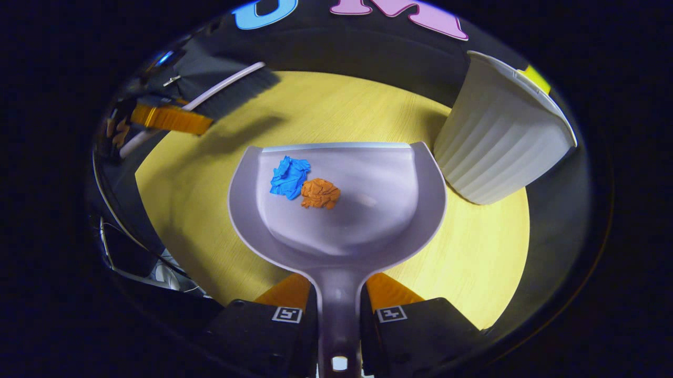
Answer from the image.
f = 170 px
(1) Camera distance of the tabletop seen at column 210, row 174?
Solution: Approx. 209 millimetres
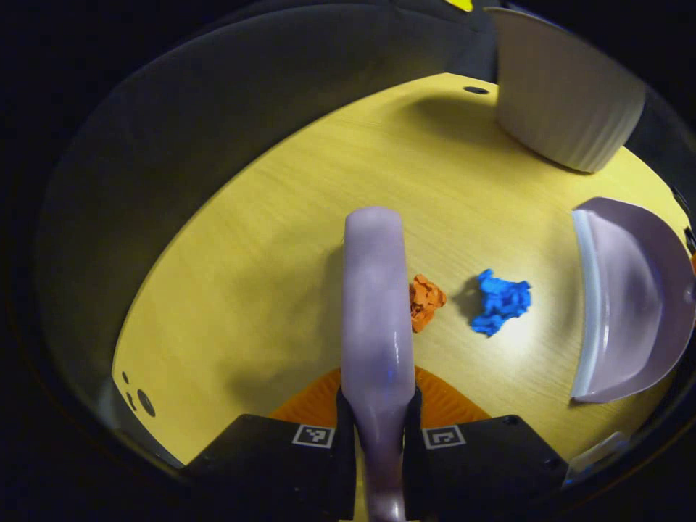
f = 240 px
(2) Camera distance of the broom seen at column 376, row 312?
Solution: Approx. 116 millimetres
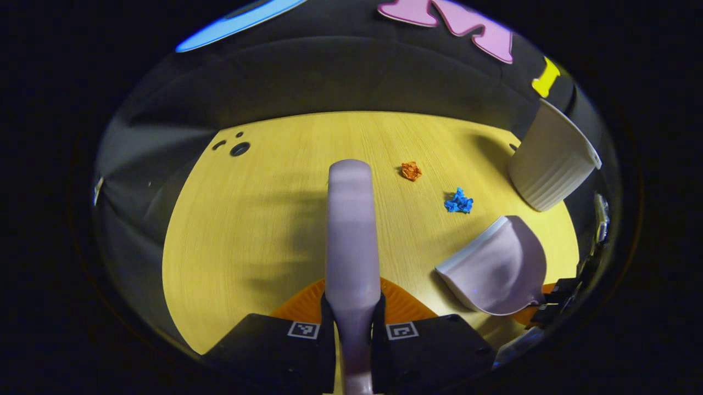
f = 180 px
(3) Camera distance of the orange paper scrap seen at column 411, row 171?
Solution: Approx. 286 millimetres
